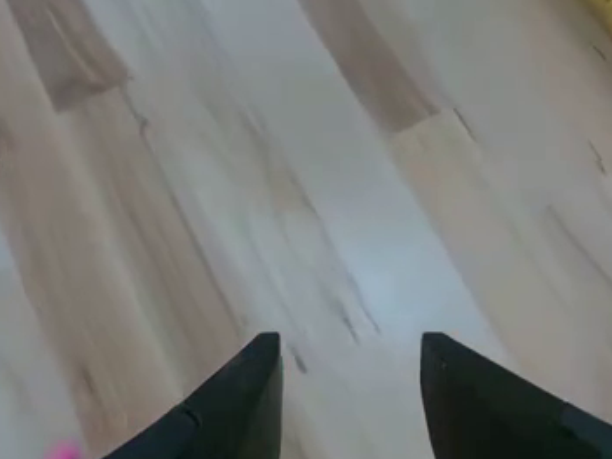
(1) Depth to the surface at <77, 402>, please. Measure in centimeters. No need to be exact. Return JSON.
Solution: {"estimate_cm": 24}
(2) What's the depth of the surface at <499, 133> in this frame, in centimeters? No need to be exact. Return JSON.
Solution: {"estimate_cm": 27}
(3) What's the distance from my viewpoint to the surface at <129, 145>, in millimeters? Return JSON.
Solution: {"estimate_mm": 268}
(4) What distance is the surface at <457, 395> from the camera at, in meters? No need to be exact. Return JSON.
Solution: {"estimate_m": 0.08}
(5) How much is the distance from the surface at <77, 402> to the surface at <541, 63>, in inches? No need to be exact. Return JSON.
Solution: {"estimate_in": 11}
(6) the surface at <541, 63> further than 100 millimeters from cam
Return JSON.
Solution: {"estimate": true}
